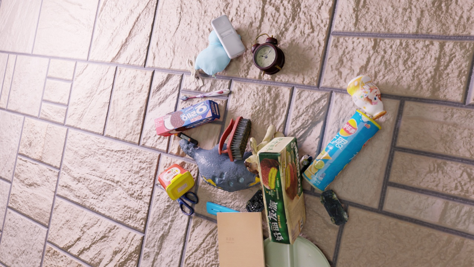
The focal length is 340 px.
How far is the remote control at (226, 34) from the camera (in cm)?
101.6
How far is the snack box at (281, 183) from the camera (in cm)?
83.2
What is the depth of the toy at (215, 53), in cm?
104.8
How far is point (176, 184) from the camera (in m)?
1.015
